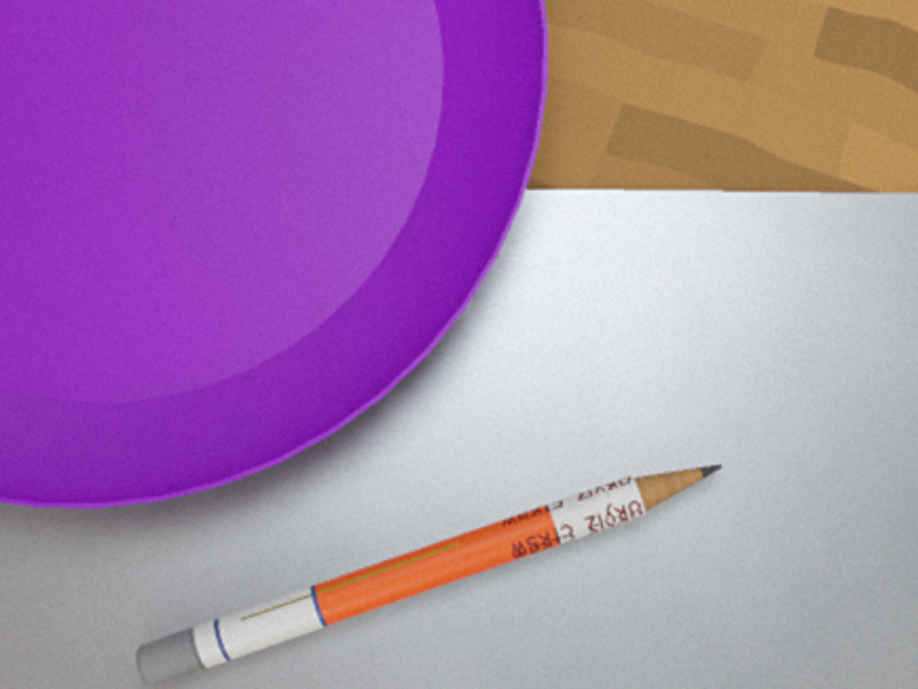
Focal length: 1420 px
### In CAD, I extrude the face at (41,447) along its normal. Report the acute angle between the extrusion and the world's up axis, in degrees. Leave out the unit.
30

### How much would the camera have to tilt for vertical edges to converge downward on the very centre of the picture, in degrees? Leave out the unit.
8

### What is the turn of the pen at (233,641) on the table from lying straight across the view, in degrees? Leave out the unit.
19

